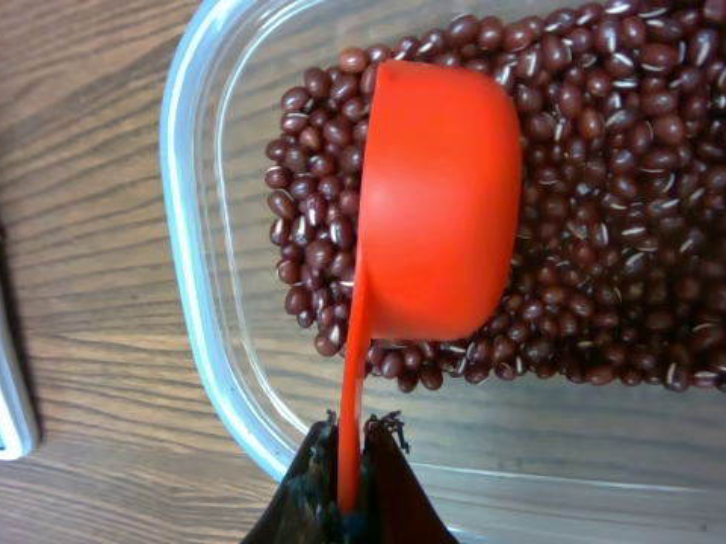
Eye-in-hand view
Depth reading at the surface at (x=319, y=86)? Use a full sentence. -> The surface at (x=319, y=86) appears at a camera distance of 12.6 cm.
Along the viewing direction, how far away is the surface at (x=605, y=85)? Use a full sentence. -> The distance from the camera to the surface at (x=605, y=85) is 11.0 cm.
What's the distance from my viewpoint to the surface at (x=652, y=179)? Use a full sentence. -> The picture puts the surface at (x=652, y=179) at a depth of 11.4 cm.
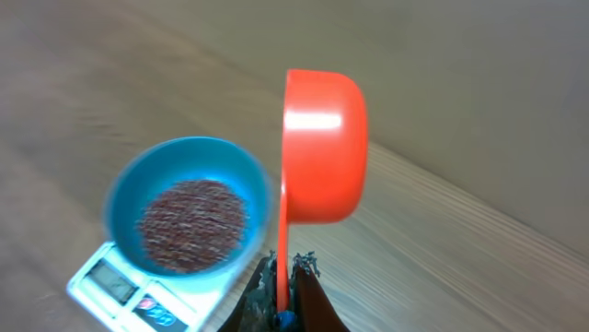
Depth reading at the surface at (x=541, y=19)? Use a full sentence. -> The surface at (x=541, y=19) appears at a camera distance of 28.7 cm.
Along the viewing direction, how far away is the surface at (x=403, y=23)? Use a full sentence. -> The distance from the camera to the surface at (x=403, y=23) is 36.7 cm.
What's the distance from my viewpoint to the surface at (x=222, y=98)? Use a full sentence. -> The picture puts the surface at (x=222, y=98) at a depth of 55.4 cm.
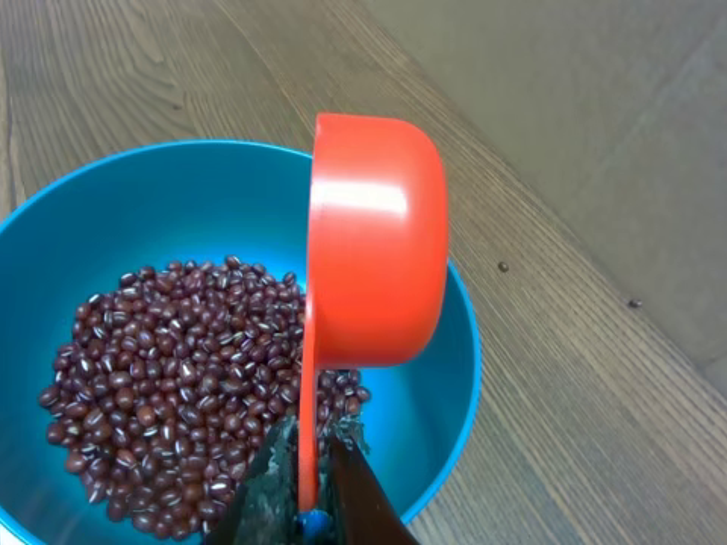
Depth reading at the surface at (x=240, y=99)? Use a full sentence. -> The surface at (x=240, y=99) appears at a camera distance of 40.5 cm.
Along the viewing direction, how far away is the surface at (x=600, y=459)? Use a full sentence. -> The distance from the camera to the surface at (x=600, y=459) is 27.8 cm.
What's the distance from my viewpoint to the surface at (x=550, y=338)? Use a full sentence. -> The picture puts the surface at (x=550, y=338) at a depth of 32.5 cm.
